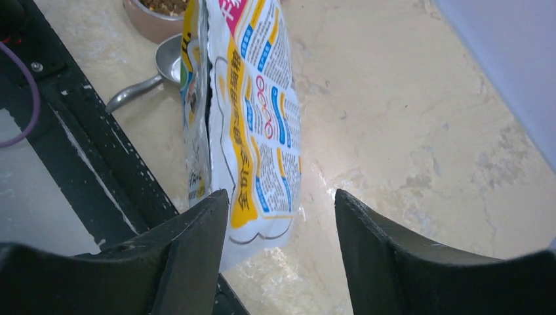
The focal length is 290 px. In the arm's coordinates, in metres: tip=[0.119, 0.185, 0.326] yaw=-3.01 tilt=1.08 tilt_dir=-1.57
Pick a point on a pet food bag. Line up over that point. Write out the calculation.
Pet food bag: pixel (242, 115)
Where the gripper would land: (234, 228)
Gap right in the picture ≈ -0.013 m (measured parallel to the ground, though from here the point appears right of the landing spot)
Gap up in the picture ≈ 0.089 m
Picture right, in the arm's axes = (cos(yaw), sin(yaw)) = (cos(-3.01), sin(-3.01)) = (-0.991, -0.131)
Picture up, in the arm's axes = (-sin(yaw), cos(yaw)) = (0.131, -0.991)
Move = gap right × picture right + gap up × picture up = -0.013 × (-0.991, -0.131) + 0.089 × (0.131, -0.991) = (0.025, -0.086) m
Target = tip + move = (0.119, 0.185) + (0.025, -0.086) = (0.144, 0.099) m
Distance to move = √(0.025² + (-0.086)²) = 0.090 m
Lined up to begin with (within 0.02 m)? 0.090 ≥ 0.02, so no
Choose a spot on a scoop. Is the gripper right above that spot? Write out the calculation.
Scoop: pixel (166, 56)
Where the gripper would land: (234, 228)
Gap right in the picture ≈ -0.121 m
Gap up in the picture ≈ 0.268 m
Picture right, in the arm's axes = (cos(yaw), sin(yaw)) = (cos(-3.01), sin(-3.01)) = (-0.991, -0.131)
Picture up, in the arm's axes = (-sin(yaw), cos(yaw)) = (0.131, -0.991)
Move = gap right × picture right + gap up × picture up = -0.121 × (-0.991, -0.131) + 0.268 × (0.131, -0.991) = (0.155, -0.250) m
Target = tip + move = (0.119, 0.185) + (0.155, -0.250) = (0.274, -0.065) m
Distance to move = √(0.155² + (-0.250)²) = 0.294 m
Lined up (within 0.02 m)? 0.294 ≥ 0.02, so no
